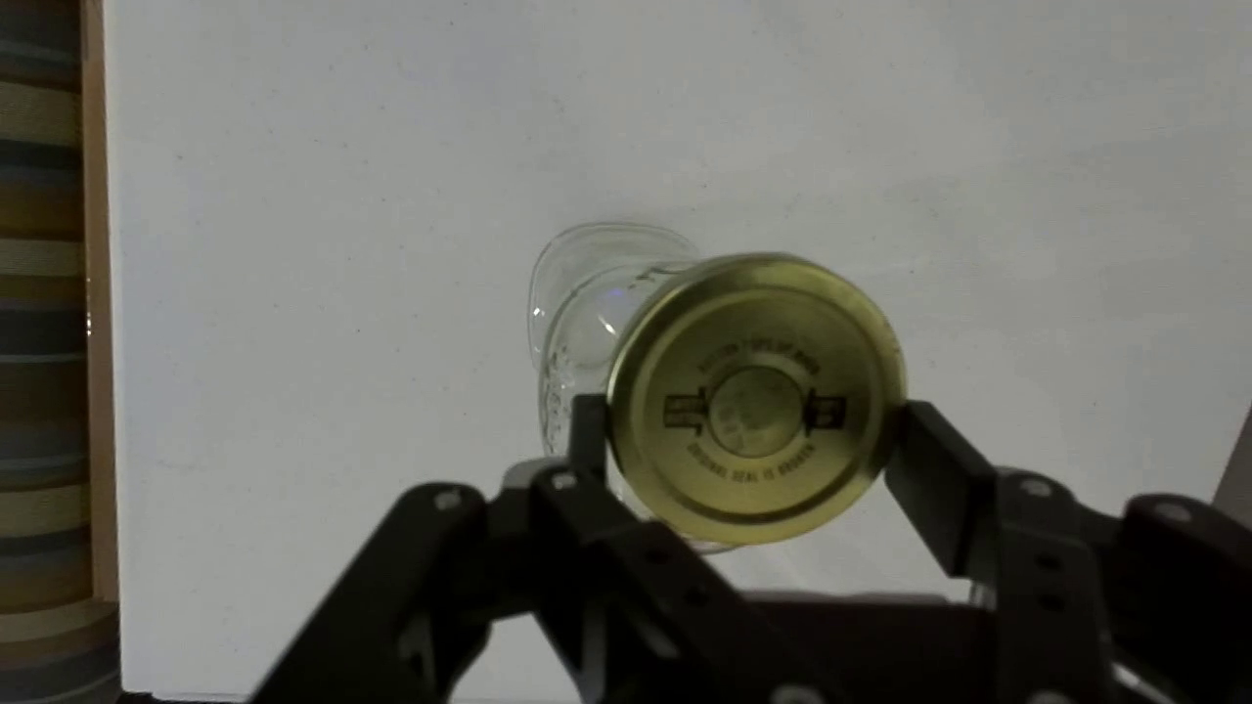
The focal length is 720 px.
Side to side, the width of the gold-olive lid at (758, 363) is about 2.6 in.
